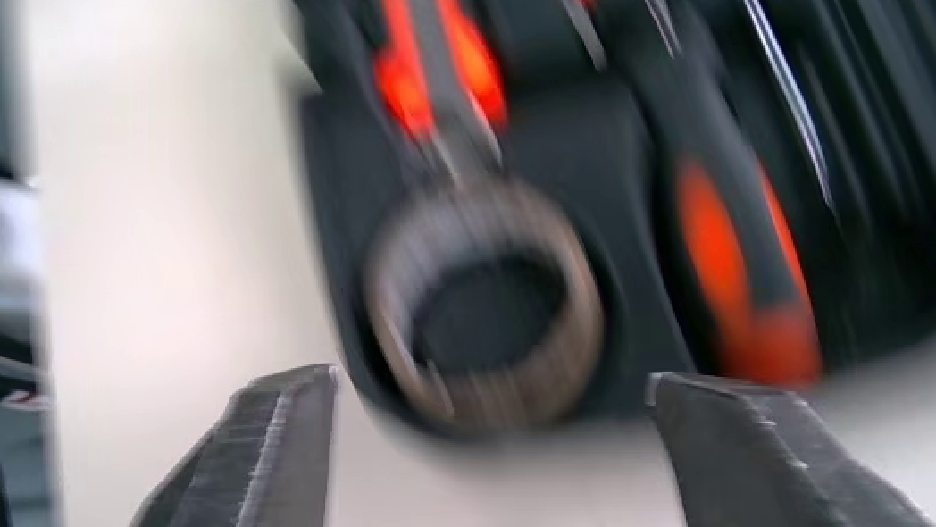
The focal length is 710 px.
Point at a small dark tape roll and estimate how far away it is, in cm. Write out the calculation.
Location: (454, 229)
Edges: (455, 188), (514, 428)
Span in the image = √((514 − 455)² + (428 − 188)²) = 247 px
Physical span ≈ 5.8 cm
Depth = focal length × physical span / span in the image = 710 × 5.8 / 247 = 16.7 cm
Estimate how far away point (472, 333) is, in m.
0.16
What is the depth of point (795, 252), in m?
0.15
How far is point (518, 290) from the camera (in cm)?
15.8
